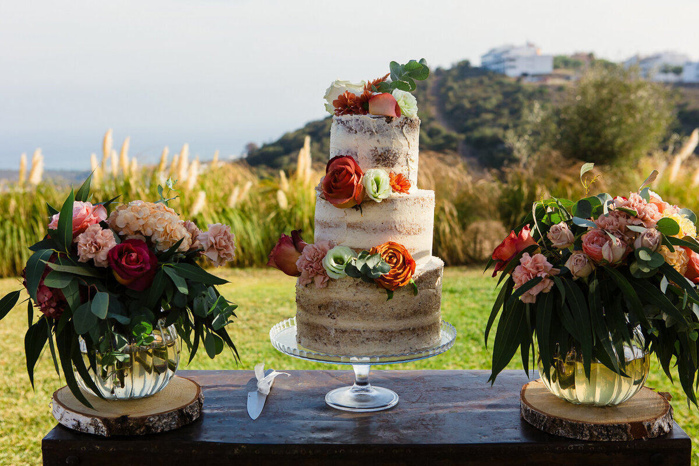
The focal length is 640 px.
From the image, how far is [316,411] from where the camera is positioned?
265 cm

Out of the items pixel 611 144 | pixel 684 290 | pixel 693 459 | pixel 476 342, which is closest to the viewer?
pixel 684 290

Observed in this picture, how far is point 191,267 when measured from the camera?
7.70 feet

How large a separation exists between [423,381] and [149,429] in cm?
128

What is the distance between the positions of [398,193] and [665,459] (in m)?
1.42

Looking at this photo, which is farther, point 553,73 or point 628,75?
point 553,73

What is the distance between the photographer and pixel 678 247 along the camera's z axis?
90.0 inches

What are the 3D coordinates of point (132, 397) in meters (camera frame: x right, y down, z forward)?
(-0.85, 0.65, 2.50)

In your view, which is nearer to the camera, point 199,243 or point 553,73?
point 199,243

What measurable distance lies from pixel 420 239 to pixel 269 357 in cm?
359

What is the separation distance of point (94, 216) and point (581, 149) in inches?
571

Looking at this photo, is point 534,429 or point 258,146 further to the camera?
point 258,146

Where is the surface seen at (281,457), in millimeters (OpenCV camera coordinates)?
(-247, 816, 2316)

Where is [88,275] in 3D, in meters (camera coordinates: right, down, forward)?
(-0.90, 0.15, 2.21)

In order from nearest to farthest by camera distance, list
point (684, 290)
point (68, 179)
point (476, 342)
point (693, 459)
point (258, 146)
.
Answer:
point (684, 290) → point (693, 459) → point (476, 342) → point (68, 179) → point (258, 146)

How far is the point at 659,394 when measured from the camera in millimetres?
2621

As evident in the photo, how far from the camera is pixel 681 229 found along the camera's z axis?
7.48 ft

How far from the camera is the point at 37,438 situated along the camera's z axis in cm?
434

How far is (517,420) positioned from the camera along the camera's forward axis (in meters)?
2.54

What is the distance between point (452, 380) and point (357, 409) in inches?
23.5

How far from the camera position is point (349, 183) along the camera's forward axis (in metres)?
2.54

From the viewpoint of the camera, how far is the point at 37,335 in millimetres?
2258

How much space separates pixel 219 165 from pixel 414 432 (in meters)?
8.75
